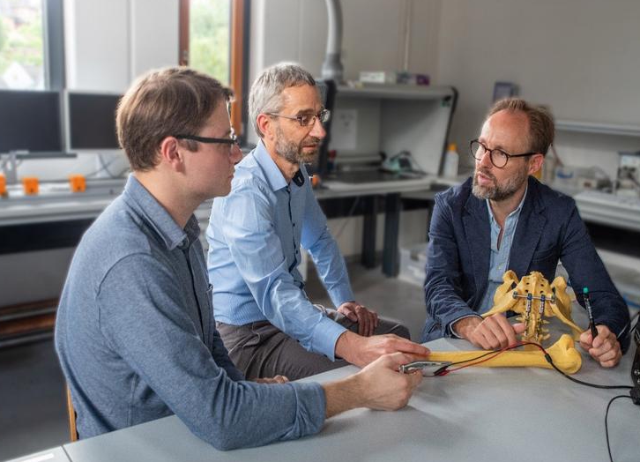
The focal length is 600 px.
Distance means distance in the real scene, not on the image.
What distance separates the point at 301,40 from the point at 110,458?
11.7 ft

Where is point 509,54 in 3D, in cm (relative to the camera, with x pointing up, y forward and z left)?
(130, 439, -139)

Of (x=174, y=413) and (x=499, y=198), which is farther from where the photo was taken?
(x=499, y=198)

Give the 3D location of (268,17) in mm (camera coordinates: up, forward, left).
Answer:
(1367, 3852, 329)

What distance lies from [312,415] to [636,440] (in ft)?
1.83

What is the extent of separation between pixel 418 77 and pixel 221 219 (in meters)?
2.79

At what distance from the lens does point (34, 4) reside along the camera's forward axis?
319cm

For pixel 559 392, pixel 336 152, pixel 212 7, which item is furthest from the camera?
pixel 336 152

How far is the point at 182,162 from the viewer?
1086mm

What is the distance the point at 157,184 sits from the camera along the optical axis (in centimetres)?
108

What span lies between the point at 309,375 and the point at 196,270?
62 cm

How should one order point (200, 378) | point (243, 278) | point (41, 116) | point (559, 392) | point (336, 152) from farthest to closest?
point (336, 152), point (41, 116), point (243, 278), point (559, 392), point (200, 378)

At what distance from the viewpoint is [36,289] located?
341cm

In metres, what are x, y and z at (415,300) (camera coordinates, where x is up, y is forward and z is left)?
(-0.46, 3.94, -0.63)

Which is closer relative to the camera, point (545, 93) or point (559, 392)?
point (559, 392)

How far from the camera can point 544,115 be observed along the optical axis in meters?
1.80

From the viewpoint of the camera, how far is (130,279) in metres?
0.93

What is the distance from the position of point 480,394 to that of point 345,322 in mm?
808

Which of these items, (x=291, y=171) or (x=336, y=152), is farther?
(x=336, y=152)

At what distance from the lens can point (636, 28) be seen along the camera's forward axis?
3.73 metres

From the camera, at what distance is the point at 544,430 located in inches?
40.5

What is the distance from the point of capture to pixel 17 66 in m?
3.22

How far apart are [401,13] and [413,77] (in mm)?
748
